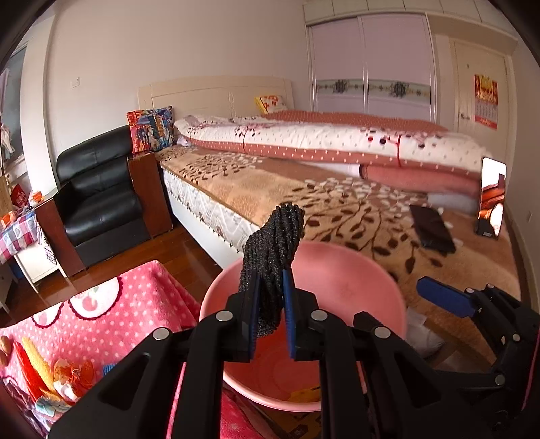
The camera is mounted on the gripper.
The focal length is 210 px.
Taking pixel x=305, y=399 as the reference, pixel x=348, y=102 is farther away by 203.7cm.
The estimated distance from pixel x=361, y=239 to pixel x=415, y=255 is 9.9cm.
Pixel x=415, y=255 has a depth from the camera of 26.4cm.
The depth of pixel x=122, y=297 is 24.3cm.
